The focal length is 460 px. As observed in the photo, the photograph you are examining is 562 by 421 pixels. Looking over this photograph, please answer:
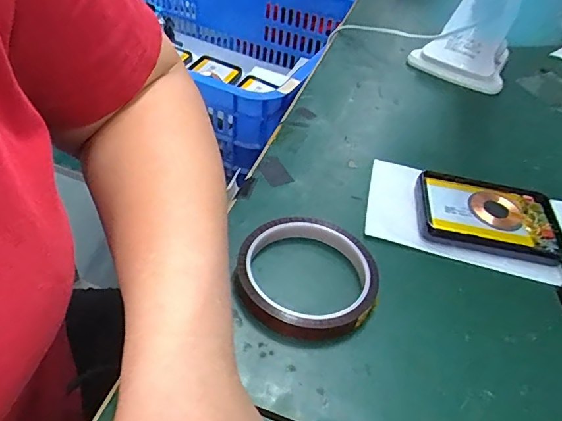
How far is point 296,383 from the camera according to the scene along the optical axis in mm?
262

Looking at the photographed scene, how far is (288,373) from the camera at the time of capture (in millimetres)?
265

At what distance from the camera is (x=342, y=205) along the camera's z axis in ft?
1.23

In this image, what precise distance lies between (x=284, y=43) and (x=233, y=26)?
0.13 meters

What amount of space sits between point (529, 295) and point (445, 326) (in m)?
0.07

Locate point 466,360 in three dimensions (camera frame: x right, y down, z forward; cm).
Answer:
(11.4, 9.3, 29.1)

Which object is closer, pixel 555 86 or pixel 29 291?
pixel 29 291

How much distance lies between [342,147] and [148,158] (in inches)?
8.55

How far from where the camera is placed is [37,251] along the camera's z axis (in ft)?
0.64

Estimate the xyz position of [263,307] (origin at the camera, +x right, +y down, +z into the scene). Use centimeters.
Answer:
(-1.1, 5.9, 28.1)

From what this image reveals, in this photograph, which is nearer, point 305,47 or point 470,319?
point 470,319

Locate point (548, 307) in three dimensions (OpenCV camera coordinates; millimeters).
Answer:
(183, 67, 326)

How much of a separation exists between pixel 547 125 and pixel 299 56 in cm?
53.7

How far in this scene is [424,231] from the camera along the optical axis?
357 mm

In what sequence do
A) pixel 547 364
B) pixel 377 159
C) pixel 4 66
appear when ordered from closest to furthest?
pixel 4 66 → pixel 547 364 → pixel 377 159

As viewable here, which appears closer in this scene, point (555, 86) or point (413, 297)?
point (413, 297)

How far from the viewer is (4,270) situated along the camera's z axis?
17.8 cm

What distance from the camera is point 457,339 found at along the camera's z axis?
0.30m

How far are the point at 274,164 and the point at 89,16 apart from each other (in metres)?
0.21

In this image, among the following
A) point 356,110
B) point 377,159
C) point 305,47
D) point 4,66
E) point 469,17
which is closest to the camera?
point 4,66

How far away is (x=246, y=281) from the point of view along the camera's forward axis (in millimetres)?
293

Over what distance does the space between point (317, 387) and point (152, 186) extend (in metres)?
0.15

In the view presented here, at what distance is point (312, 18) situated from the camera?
35.11 inches
